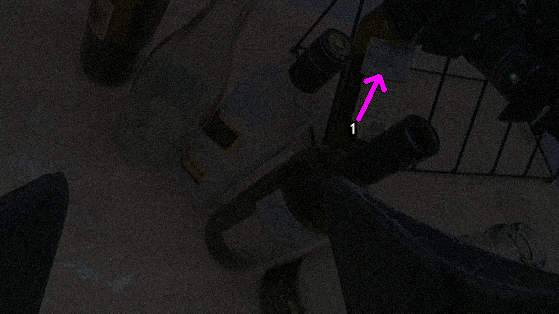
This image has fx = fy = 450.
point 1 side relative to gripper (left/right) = Right
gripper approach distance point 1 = 12 inches
